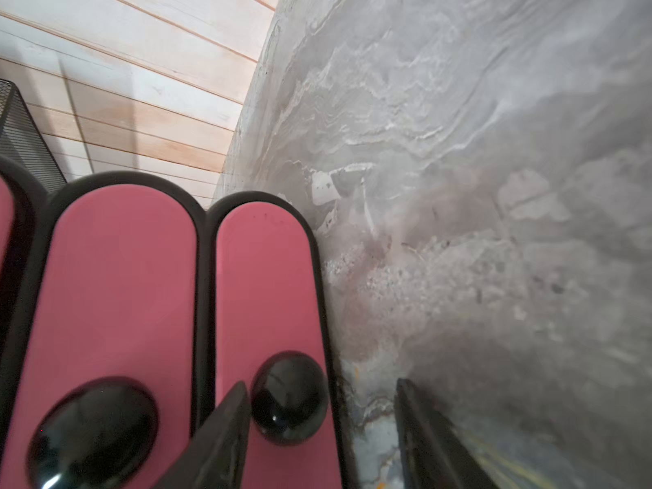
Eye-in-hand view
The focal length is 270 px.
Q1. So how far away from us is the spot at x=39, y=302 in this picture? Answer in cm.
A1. 9.4 centimetres

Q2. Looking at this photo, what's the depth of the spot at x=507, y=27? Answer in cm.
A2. 7.6 centimetres

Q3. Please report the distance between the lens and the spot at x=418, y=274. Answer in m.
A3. 0.099 metres

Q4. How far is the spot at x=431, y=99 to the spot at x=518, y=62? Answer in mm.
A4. 29 millimetres

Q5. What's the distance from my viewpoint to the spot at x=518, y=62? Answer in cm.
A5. 7.3 centimetres

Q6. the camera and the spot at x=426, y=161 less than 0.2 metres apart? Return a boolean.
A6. True

